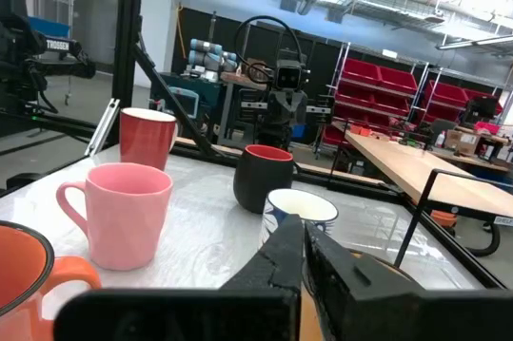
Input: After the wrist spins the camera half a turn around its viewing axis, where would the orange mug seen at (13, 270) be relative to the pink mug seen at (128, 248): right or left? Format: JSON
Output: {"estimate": "right"}
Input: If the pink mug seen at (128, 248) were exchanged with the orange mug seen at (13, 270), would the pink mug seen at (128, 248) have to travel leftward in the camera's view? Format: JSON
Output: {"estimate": "yes"}
